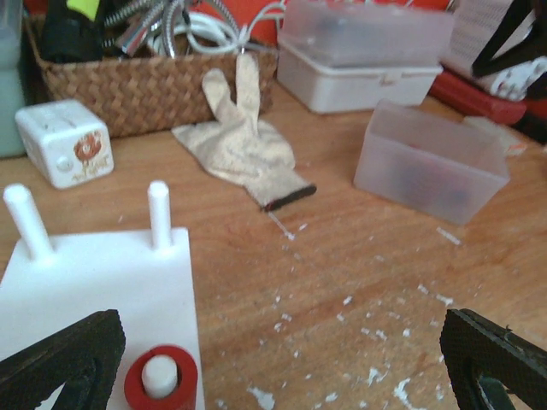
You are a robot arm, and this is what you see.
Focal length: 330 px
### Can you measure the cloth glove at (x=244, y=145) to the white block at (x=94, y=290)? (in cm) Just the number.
21.6

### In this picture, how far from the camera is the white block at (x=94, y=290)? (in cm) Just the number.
22.0

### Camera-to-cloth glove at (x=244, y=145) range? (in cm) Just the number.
37.5

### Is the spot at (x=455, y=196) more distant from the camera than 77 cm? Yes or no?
no

